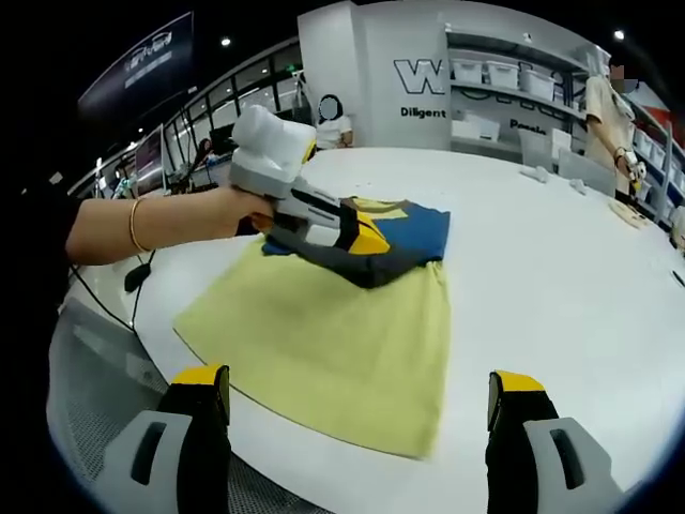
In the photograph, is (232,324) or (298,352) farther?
(232,324)

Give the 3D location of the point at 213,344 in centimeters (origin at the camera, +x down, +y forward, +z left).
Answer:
(9.5, 23.3, 17.8)

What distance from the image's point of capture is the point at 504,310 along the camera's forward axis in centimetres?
22.7

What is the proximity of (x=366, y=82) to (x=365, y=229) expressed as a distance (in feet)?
8.960

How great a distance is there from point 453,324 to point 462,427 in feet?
0.371

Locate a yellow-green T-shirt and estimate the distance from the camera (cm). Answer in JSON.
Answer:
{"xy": [343, 332], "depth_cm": 23.6}

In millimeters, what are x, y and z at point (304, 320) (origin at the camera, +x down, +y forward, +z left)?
(61, 253, 58)

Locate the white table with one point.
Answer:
(556,278)

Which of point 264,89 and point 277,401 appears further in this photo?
point 264,89

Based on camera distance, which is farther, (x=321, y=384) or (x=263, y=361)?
(x=263, y=361)

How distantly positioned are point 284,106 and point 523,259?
400.1cm

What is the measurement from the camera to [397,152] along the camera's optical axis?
910 millimetres

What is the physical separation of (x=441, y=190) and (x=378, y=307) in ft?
1.324

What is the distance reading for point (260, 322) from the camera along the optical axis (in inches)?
10.07

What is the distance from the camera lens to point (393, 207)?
1.448ft

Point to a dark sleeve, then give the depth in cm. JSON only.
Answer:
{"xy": [375, 266], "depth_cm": 30.9}

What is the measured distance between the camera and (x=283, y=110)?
2.847m

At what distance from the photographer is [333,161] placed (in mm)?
879

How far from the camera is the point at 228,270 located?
1.143 feet

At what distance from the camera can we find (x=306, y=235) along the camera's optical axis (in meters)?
0.207
